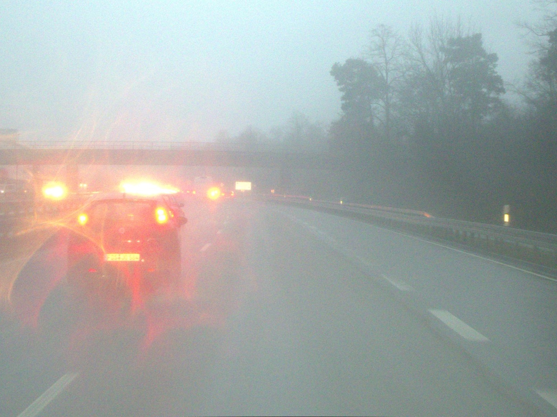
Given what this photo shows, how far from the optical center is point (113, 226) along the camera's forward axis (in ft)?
53.9

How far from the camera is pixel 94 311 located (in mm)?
16200

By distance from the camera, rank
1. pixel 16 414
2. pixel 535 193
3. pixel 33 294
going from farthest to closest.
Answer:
pixel 535 193 > pixel 33 294 > pixel 16 414

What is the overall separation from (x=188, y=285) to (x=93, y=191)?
1.81 meters

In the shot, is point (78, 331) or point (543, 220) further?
point (543, 220)

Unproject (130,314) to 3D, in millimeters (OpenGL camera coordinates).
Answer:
(-2018, -1438, -16281)

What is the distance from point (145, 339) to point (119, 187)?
6.86 feet

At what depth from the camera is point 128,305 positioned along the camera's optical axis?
16.2 m

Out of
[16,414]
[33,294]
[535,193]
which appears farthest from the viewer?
[535,193]

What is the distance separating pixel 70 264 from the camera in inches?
642

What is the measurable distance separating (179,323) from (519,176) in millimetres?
16102

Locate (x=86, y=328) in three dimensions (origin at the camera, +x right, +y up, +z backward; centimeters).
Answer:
(-261, -161, -1619)

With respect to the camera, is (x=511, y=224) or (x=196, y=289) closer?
(x=196, y=289)

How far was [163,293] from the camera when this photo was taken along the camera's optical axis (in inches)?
645

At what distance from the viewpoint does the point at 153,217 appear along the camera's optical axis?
1648 centimetres

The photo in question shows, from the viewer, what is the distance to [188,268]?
16.5 metres

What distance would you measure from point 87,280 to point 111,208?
1.03 m

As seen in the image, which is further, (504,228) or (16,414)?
(504,228)

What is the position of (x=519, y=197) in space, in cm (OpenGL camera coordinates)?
(617, 29, -3049)

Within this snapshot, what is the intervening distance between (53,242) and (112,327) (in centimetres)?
140

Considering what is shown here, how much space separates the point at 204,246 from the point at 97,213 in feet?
5.03

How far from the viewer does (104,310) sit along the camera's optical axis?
16263 millimetres

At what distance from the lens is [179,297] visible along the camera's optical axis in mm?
16267
